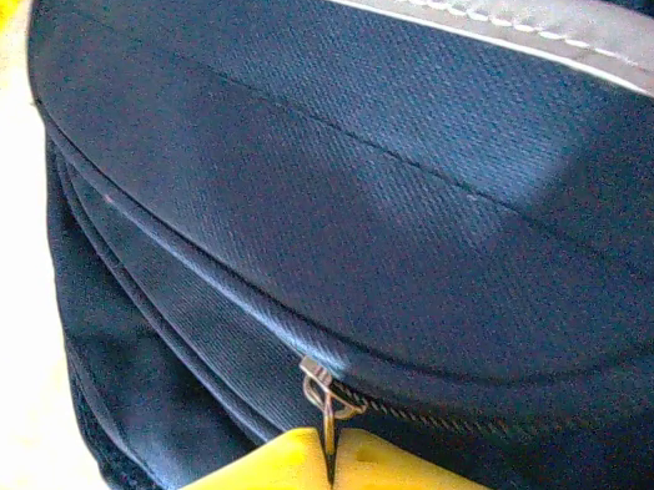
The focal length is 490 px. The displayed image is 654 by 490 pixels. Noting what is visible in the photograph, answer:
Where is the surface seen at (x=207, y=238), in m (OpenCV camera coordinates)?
(-0.026, -0.001, 0.107)

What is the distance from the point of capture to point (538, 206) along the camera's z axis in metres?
0.082

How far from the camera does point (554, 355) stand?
0.247 ft

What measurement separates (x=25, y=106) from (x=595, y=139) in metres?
0.402

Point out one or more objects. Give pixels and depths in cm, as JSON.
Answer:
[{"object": "bag", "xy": [392, 216], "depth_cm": 9.1}]

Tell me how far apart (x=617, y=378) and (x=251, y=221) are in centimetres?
7.2

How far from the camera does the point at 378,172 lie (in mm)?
94

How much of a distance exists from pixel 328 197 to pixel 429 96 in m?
0.027

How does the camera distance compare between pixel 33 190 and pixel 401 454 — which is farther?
pixel 33 190

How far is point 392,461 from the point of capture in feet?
0.246

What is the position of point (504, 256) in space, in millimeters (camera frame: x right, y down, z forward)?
(30, 2, 82)

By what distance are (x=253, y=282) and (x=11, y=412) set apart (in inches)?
10.46

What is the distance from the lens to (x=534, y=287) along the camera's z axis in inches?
3.13

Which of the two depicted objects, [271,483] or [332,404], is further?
[332,404]

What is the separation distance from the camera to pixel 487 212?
85 mm

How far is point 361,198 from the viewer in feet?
0.310

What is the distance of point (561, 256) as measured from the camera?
79 millimetres

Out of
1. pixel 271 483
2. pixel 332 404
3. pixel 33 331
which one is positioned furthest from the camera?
pixel 33 331
